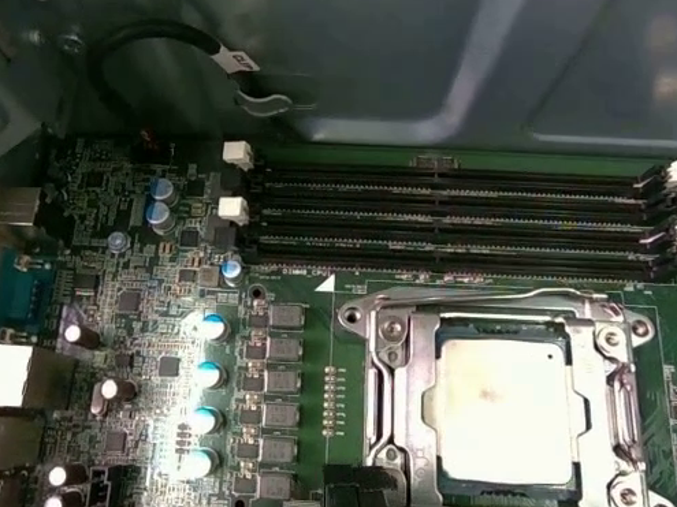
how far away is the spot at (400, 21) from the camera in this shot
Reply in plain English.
Looks like 144 millimetres.
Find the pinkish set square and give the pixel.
This photo doesn't show any pinkish set square.
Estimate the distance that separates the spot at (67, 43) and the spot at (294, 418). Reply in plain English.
Around 126 millimetres.
